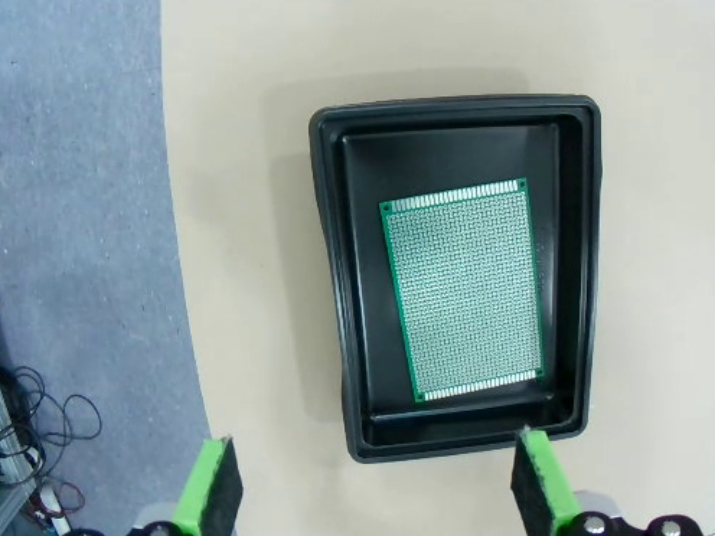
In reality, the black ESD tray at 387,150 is 0.132 m wide.
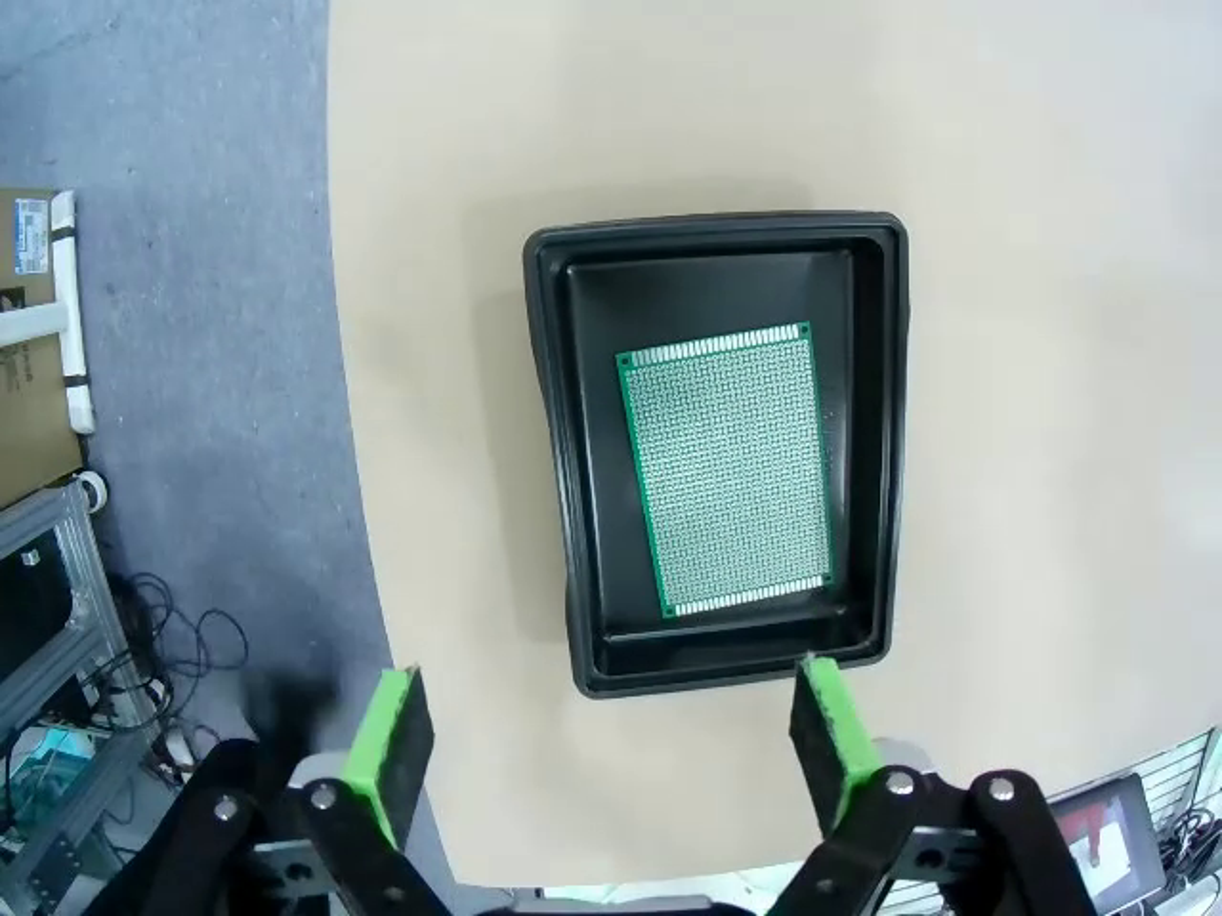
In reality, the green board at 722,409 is 0.080 m wide.
